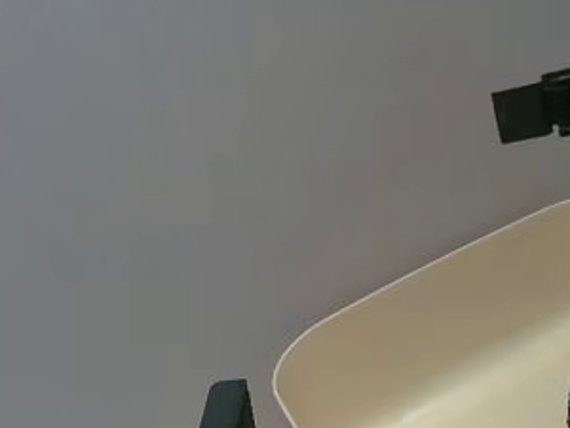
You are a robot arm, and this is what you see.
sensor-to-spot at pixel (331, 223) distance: 40.7 cm
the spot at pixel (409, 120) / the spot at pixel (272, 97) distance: 8.1 cm
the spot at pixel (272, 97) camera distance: 37.9 cm
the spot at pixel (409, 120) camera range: 41.0 cm
